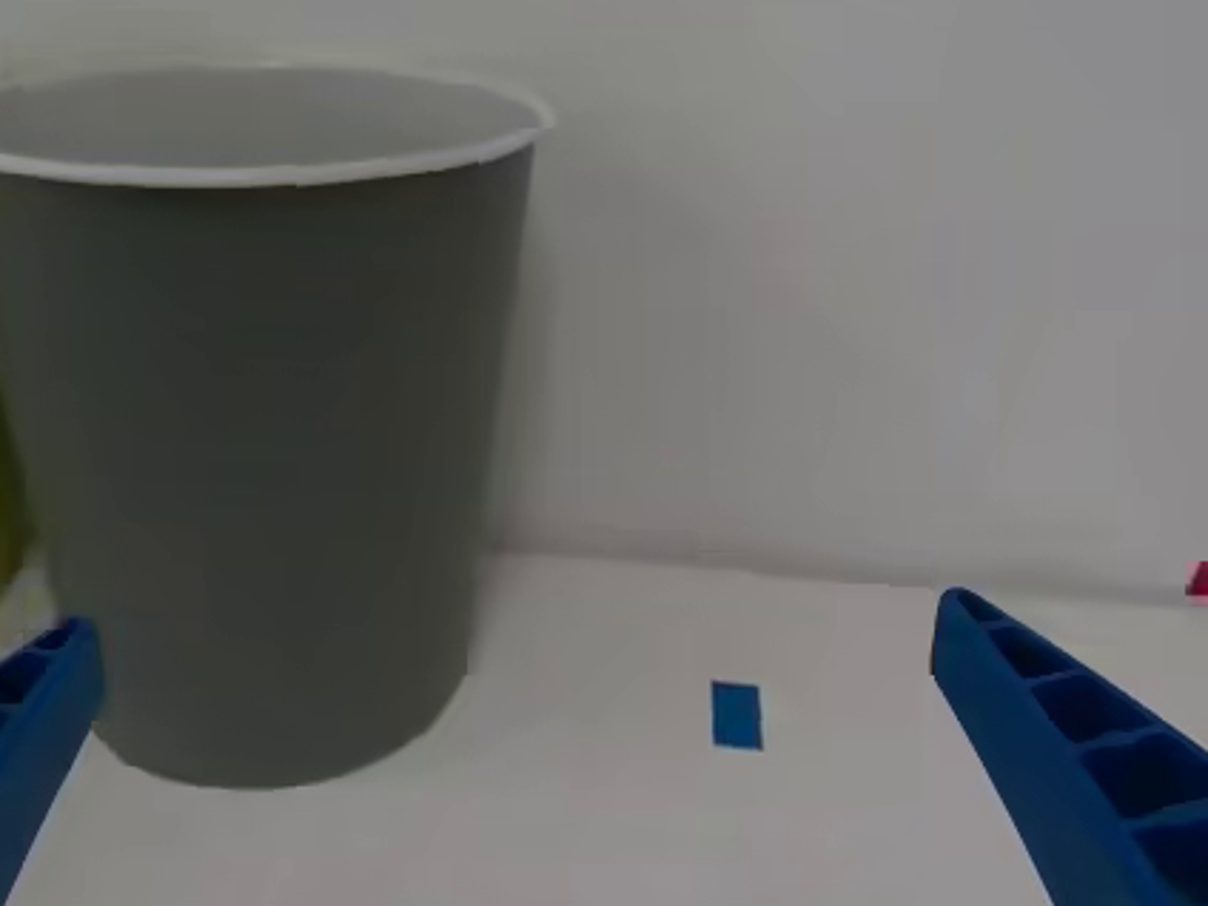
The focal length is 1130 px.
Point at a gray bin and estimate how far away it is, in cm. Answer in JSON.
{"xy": [240, 454], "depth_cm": 34.1}
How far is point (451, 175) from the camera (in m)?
0.328
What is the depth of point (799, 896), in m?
0.367
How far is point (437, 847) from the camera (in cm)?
38.1
